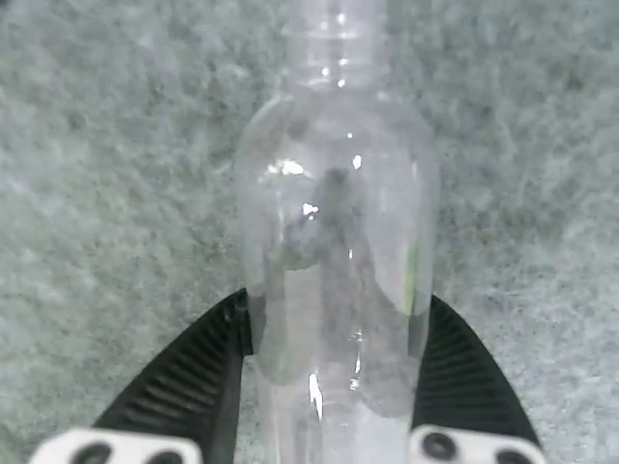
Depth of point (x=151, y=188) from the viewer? 11.6 cm
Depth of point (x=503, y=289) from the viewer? 12.9 cm
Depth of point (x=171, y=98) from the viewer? 10.7 cm
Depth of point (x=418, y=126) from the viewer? 10.6 cm
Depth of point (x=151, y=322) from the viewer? 13.3 cm
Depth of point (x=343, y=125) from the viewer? 10.2 cm
